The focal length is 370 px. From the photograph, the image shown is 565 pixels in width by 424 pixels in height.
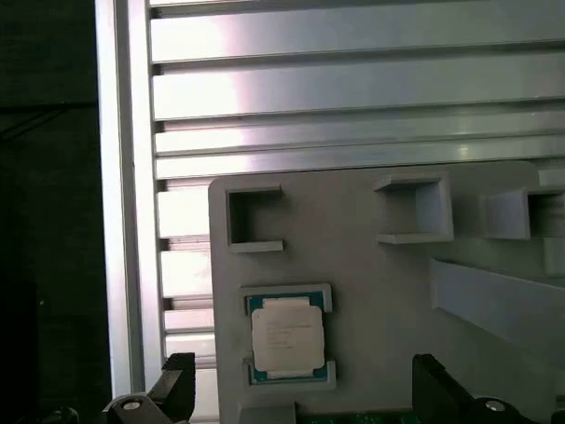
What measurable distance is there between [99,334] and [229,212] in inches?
41.74

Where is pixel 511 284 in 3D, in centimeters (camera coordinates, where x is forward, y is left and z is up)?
(15.8, -9.8, -3.1)

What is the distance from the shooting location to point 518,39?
0.261 m

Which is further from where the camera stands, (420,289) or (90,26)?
(90,26)

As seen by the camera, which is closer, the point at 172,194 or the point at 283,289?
the point at 283,289

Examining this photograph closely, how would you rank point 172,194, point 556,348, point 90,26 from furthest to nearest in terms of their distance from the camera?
point 90,26 > point 172,194 > point 556,348

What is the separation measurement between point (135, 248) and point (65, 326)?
1024mm

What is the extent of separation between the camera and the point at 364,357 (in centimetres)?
24.8

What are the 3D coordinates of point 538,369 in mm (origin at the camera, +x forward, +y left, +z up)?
(249, -174, -107)

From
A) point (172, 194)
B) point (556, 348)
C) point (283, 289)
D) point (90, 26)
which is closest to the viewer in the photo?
point (556, 348)

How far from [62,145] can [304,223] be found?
1.101 meters

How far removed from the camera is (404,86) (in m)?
0.260

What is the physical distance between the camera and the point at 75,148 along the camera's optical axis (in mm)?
1096

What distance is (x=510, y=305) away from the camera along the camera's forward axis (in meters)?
0.160

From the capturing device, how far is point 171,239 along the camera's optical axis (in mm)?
259

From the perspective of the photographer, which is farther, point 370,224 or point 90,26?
point 90,26

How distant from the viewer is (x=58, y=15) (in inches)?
43.82

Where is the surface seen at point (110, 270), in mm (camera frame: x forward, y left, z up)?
(257, 120, -41)

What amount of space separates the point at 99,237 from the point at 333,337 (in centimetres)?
101.7

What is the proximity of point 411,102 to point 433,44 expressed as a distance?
4.5 centimetres

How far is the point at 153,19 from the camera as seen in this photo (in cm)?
26.5

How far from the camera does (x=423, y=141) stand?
0.851 ft

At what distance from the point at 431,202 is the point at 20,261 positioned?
1.232m
